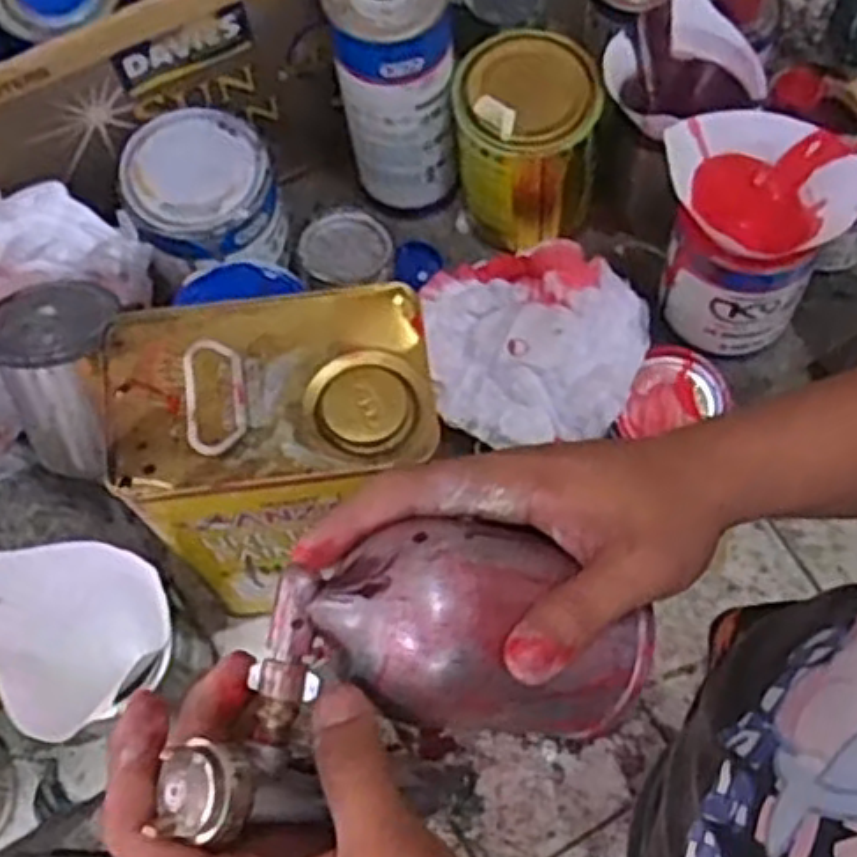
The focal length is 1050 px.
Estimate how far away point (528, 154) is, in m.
0.75
